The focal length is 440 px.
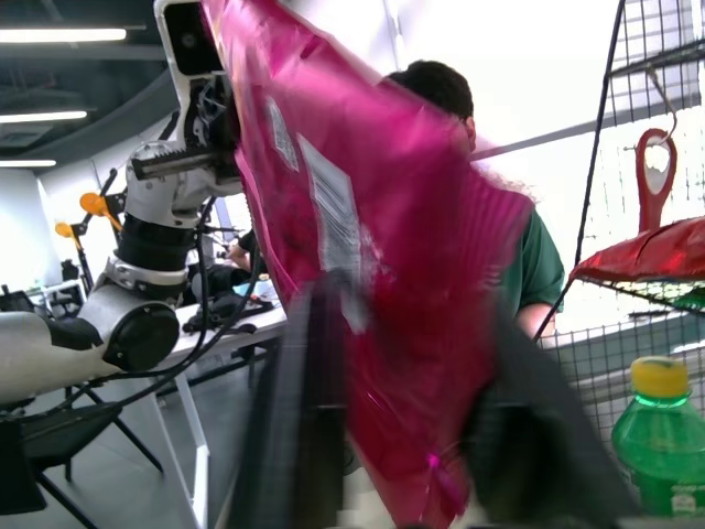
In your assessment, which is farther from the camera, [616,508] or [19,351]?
[19,351]

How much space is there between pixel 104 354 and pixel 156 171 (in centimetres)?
19.0

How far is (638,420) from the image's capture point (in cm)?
27.1

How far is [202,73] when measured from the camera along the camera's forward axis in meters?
0.250

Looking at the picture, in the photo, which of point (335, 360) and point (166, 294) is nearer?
point (335, 360)

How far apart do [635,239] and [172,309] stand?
35.3cm

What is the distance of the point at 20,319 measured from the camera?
0.323m

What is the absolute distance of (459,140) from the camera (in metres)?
0.064

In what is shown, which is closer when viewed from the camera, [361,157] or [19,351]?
[361,157]

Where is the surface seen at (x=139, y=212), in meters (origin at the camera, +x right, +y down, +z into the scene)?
(-0.164, -0.040, 0.346)

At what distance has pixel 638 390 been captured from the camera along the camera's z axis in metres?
0.273

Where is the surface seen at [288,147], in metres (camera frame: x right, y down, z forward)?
(-0.013, -0.027, 0.101)

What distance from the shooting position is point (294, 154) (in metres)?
0.099

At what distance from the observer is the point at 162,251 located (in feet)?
1.189

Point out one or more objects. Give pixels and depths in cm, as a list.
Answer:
- green bottle (659,441): 25.8 cm

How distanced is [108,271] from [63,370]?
8.5cm

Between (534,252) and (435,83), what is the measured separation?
40.9 cm

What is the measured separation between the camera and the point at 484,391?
7.2 cm
